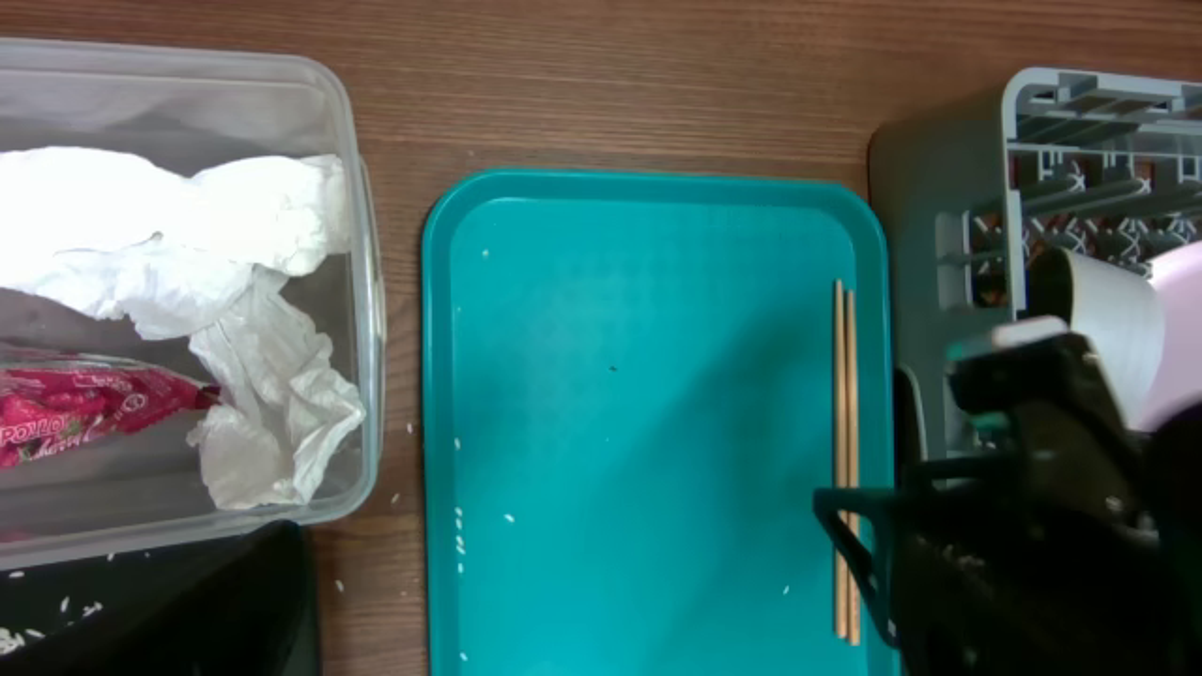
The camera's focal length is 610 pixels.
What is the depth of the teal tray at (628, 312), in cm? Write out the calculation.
True span ~ 30.3 cm
Opposite edges: (425, 423), (889, 423)
Apparent span = 889 - 425 = 464 px
Distance from the camera = focal length * true span / apparent span = 610 * 30.3 / 464 = 39.8 cm
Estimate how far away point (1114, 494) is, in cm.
19.8
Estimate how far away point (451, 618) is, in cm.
34.8
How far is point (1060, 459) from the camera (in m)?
0.208
